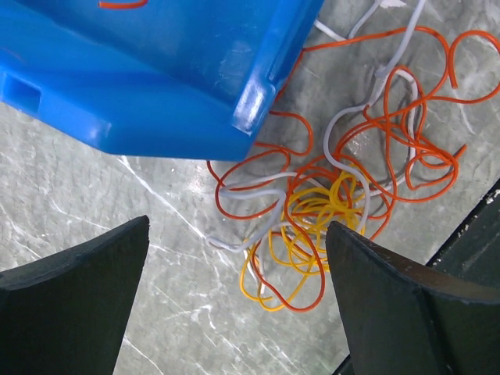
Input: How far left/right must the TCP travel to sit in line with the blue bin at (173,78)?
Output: The TCP must translate sideways to align with the blue bin, by 4 cm to the left.
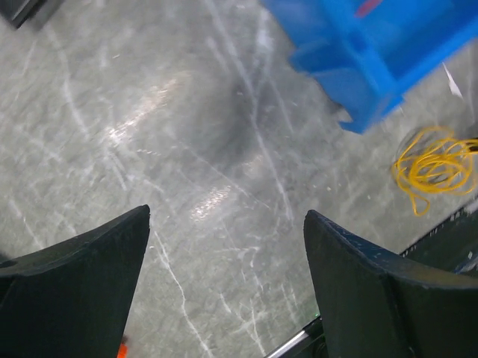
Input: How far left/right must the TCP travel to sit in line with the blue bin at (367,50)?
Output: The TCP must translate sideways to align with the blue bin, by 7 cm to the right.
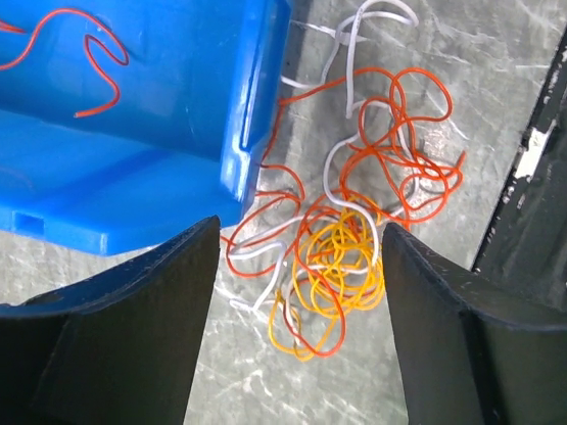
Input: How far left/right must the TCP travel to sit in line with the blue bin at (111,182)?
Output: The TCP must translate sideways to align with the blue bin, by 9 cm to the left.
